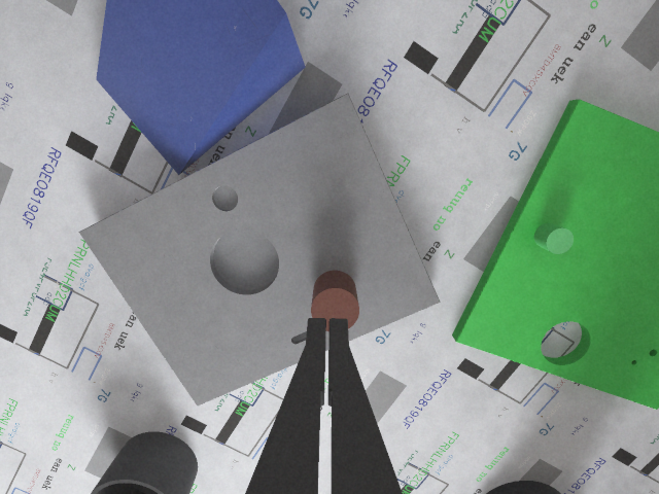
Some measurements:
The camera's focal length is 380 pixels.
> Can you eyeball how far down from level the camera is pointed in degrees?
74
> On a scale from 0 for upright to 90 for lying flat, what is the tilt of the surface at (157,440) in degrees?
1
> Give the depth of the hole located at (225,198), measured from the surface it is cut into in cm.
0.4
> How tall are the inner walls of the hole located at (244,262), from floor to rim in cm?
0.8
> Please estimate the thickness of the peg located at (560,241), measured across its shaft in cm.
1.7
